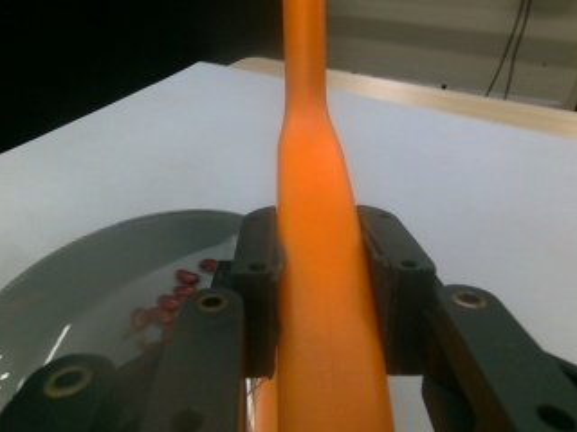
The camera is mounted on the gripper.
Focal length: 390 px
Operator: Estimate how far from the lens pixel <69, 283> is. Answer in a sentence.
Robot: The range from the camera to pixel <69, 283> is 8.3 in.
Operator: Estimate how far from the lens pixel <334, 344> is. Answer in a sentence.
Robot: The range from the camera to pixel <334, 344> is 3.1 in.
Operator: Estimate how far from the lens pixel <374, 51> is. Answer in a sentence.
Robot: The range from the camera to pixel <374, 51> is 55.9 in.
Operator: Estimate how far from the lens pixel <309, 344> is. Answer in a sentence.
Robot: The range from the camera to pixel <309, 344> is 3.1 in.
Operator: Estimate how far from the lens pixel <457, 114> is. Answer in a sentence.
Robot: The range from the camera to pixel <457, 114> is 14.8 in.
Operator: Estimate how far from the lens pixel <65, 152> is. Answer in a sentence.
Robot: The range from the camera to pixel <65, 152> is 15.2 in.
